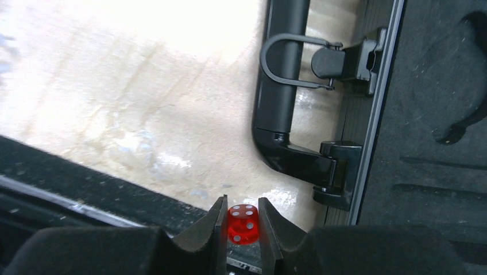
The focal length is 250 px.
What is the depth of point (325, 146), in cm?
13.5
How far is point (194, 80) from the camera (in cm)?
17.0
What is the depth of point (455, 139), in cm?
14.1
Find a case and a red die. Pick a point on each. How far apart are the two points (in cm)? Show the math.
Case: at (436, 86), depth ~ 14.2 cm
Red die: at (243, 225), depth ~ 12.1 cm
Gap in the image plane ~ 13.3 cm
Depth gap = 14.2 - 12.1 = 2.1 cm
Total distance = sqrt(gap in the image plane**2 + depth gap**2) = sqrt(13.3**2 + 2.1**2) = 13.5 cm
